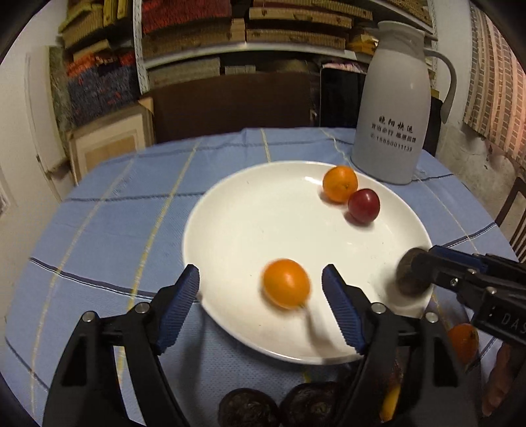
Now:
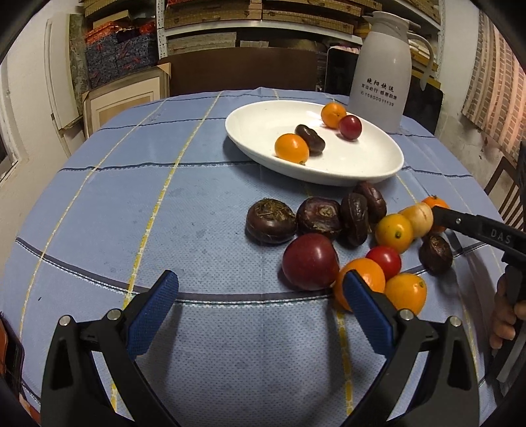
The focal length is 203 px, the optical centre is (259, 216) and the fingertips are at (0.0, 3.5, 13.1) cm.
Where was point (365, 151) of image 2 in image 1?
[384, 238]
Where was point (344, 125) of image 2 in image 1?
[356, 205]
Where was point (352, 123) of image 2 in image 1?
[366, 202]
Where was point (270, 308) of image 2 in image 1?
out of view
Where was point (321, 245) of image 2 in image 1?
out of view
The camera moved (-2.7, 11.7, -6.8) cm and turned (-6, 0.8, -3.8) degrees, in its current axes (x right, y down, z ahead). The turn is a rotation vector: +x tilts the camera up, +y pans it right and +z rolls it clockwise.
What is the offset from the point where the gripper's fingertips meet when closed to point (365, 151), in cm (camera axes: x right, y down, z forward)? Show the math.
In image 1: (384, 238)
Lens distortion: too large to triangulate
Depth by eye ≈ 27.3 cm
Right of the camera ≈ 16.5 cm
Down from the camera ≈ -10.1 cm
From the fingertips = (right, down, depth) − fingertips = (16.5, -10.1, 27.3) − (0.0, 3.5, 13.1) = (16.5, -13.6, 14.2) cm
Between the fingers? no
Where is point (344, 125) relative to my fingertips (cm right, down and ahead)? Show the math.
In image 1: (356, 205)
Lens distortion: too large to triangulate
Depth by eye ≈ 27.4 cm
Right of the camera ≈ 13.2 cm
Down from the camera ≈ -14.2 cm
From the fingertips = (right, down, depth) − fingertips = (13.2, -14.2, 27.4) − (0.0, 3.5, 13.1) = (13.2, -17.7, 14.3) cm
Between the fingers? no
